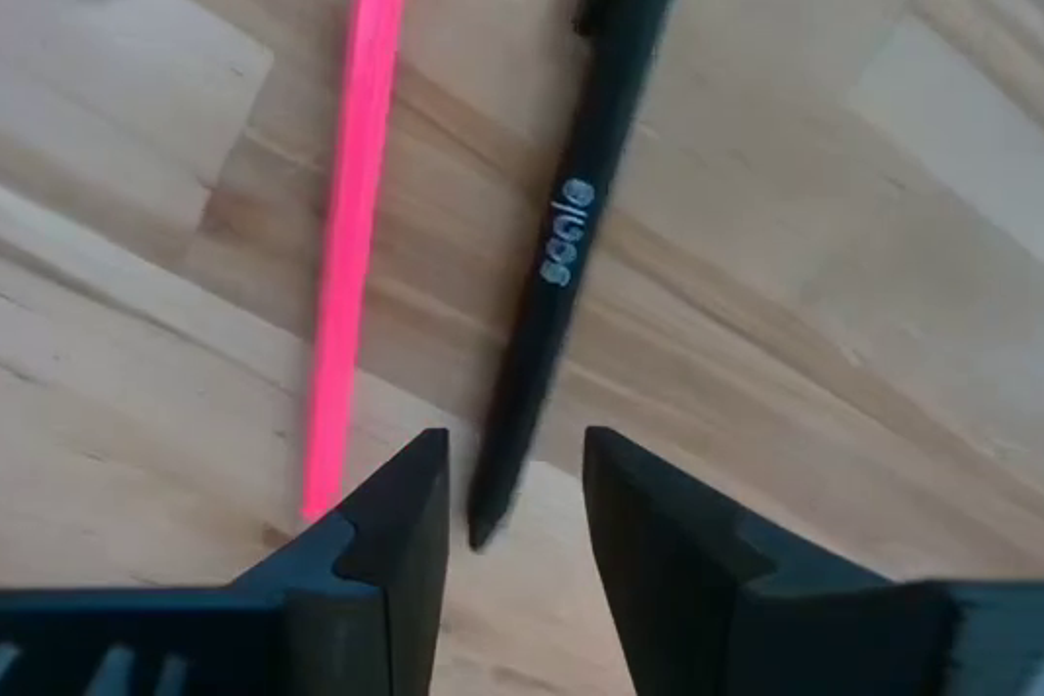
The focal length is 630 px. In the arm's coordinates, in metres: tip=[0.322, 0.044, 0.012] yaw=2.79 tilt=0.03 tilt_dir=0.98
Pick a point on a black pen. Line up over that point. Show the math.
Black pen: pixel (550, 286)
Spot straight below the gripper: (518, 403)
Error right in the image ≈ 0.005 m
Error up in the image ≈ 0.025 m
Image right, in the arm's axes = (cos(yaw), sin(yaw)) = (cos(2.79), sin(2.79)) = (-0.939, 0.344)
Image up, in the arm's axes = (-sin(yaw), cos(yaw)) = (-0.344, -0.939)
Move = error right × image right + error up × image up = 0.005 × (-0.939, 0.344) + 0.025 × (-0.344, -0.939) = (-0.013, -0.022) m
Target = tip + move = (0.322, 0.044) + (-0.013, -0.022) = (0.309, 0.022) m
Length of the move = √((-0.013)² + (-0.022)²) = 0.026 m
Lined up to begin with (within 0.02 m)? 0.026 ≥ 0.02, so no
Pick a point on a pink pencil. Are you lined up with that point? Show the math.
Pink pencil: pixel (348, 247)
Spot straight below the gripper: (518, 403)
Error right in the image ≈ -0.032 m
Error up in the image ≈ 0.032 m
Image right, in the arm's axes = (cos(yaw), sin(yaw)) = (cos(2.79), sin(2.79)) = (-0.939, 0.344)
Image up, in the arm's axes = (-sin(yaw), cos(yaw)) = (-0.344, -0.939)
Move = error right × image right + error up × image up = -0.032 × (-0.939, 0.344) + 0.032 × (-0.344, -0.939) = (0.019, -0.041) m
Target = tip + move = (0.322, 0.044) + (0.019, -0.041) = (0.341, 0.003) m
Length of the move = √(0.019² + (-0.041)²) = 0.045 m
Lined up (within 0.02 m)? 0.045 ≥ 0.02, so no
